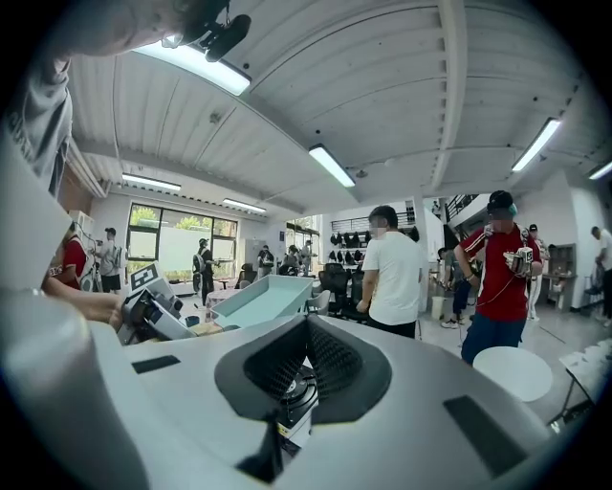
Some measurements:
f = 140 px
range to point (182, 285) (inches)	136.2
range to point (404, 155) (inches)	73.7
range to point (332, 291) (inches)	91.8
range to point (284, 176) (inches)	112.1
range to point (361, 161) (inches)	88.9
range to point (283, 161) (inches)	91.7
